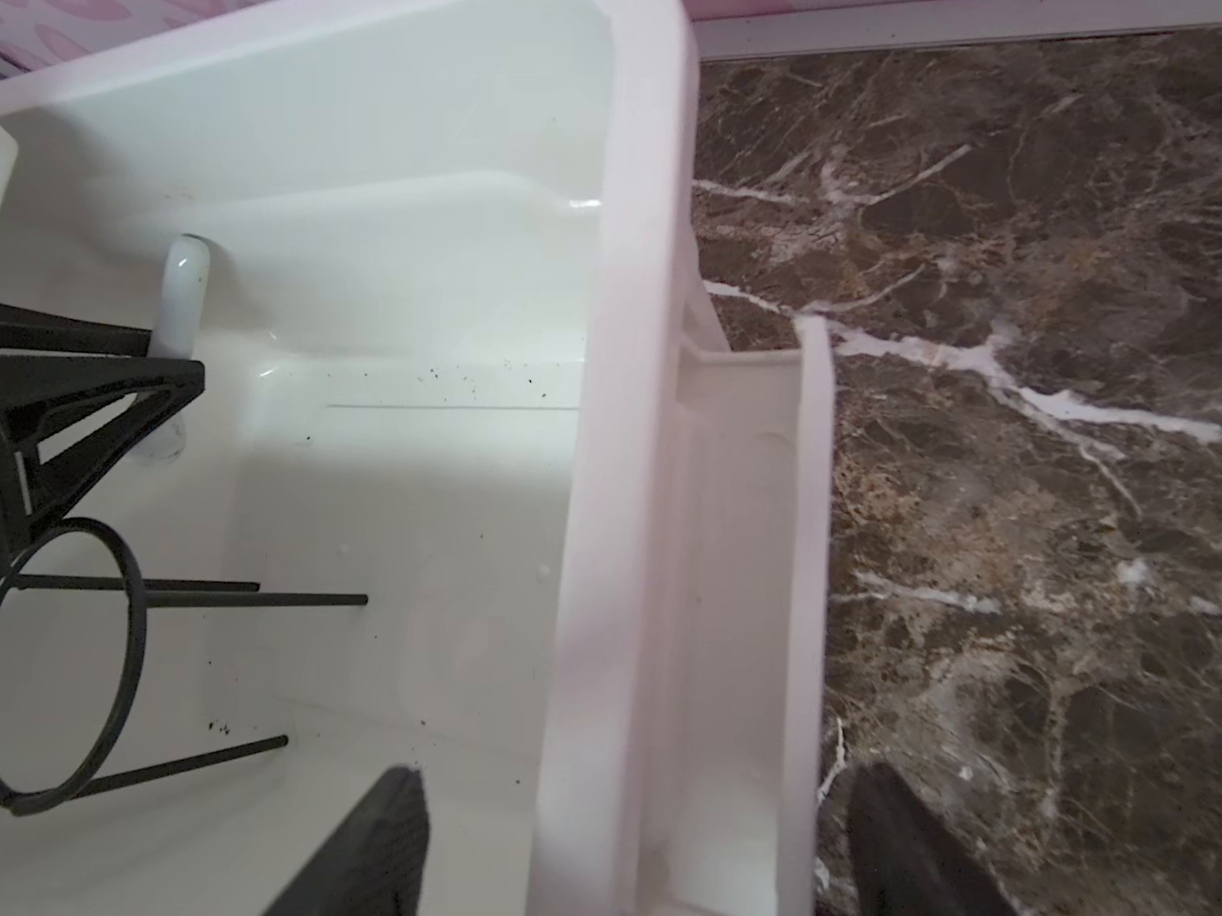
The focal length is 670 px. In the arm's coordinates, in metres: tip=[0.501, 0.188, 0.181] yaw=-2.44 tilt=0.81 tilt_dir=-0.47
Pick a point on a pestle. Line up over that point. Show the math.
Pestle: at (185, 286)
Where the gripper would land: (623, 804)
Offset right in the picture ≈ -0.198 m
Offset up in the picture ≈ 0.135 m
Picture right, in the arm's axes = (cos(yaw), sin(yaw)) = (cos(-2.44), sin(-2.44)) = (-0.764, -0.645)
Picture up, in the arm's axes = (-sin(yaw), cos(yaw)) = (0.645, -0.764)
Move = offset right × picture right + offset up × picture up = -0.198 × (-0.764, -0.645) + 0.135 × (0.645, -0.764) = (0.238, 0.025) m
Goal = tip + move = (0.501, 0.188) + (0.238, 0.025) = (0.739, 0.213) m
Distance to move = √(0.238² + 0.025²) = 0.239 m
Lined up before moving (within 0.02 m)? 0.239 ≥ 0.02, so no
